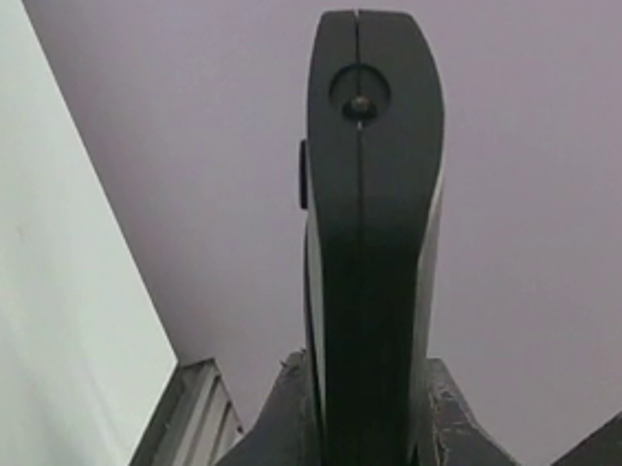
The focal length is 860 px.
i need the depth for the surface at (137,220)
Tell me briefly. The surface at (137,220) sits 79.8 centimeters from the camera.
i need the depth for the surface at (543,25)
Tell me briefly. The surface at (543,25) sits 72.0 centimeters from the camera.
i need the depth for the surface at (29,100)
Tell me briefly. The surface at (29,100) sits 63.5 centimeters from the camera.
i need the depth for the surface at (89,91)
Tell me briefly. The surface at (89,91) sits 76.4 centimeters from the camera.
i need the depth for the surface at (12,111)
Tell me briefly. The surface at (12,111) sits 60.1 centimeters from the camera.
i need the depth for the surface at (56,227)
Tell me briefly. The surface at (56,227) sits 60.8 centimeters from the camera.
